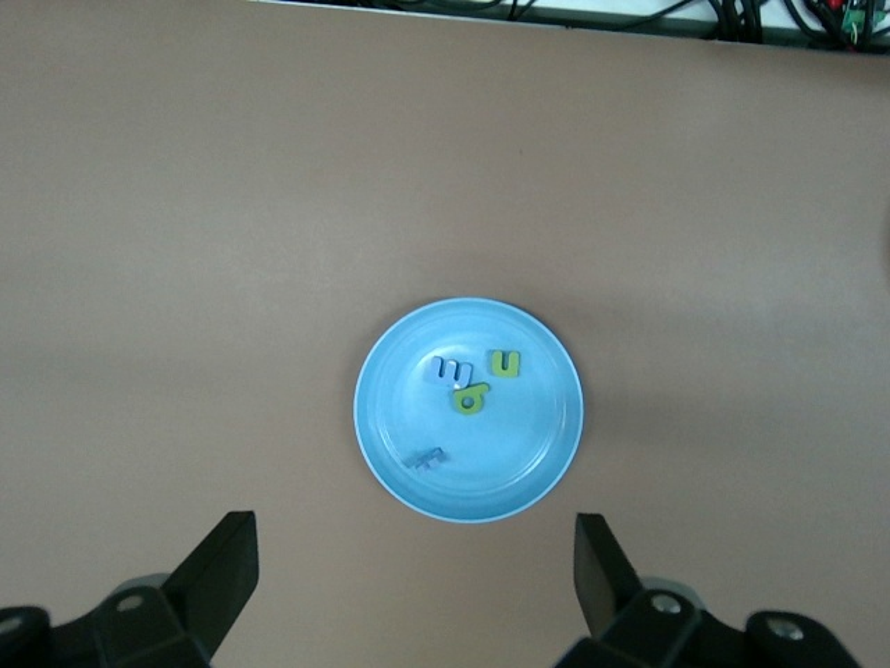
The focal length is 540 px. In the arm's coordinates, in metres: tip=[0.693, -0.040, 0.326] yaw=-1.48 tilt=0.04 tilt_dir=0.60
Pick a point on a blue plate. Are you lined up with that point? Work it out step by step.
Blue plate: pixel (467, 425)
Spot straight below the gripper: (446, 391)
Error right in the image ≈ 0.019 m
Error up in the image ≈ -0.031 m
Image right, in the arm's axes = (cos(yaw), sin(yaw)) = (cos(-1.48), sin(-1.48)) = (0.091, -0.996)
Image up, in the arm's axes = (-sin(yaw), cos(yaw)) = (0.996, 0.091)
Move = error right × image right + error up × image up = 0.019 × (0.091, -0.996) + (-0.031) × (0.996, 0.091) = (-0.029, -0.022) m
Goal = tip + move = (0.693, -0.040) + (-0.029, -0.022) = (0.664, -0.062) m
Length of the move = √((-0.029)² + (-0.022)²) = 0.036 m
Lined up (within 0.02 m)? 0.036 ≥ 0.02, so no
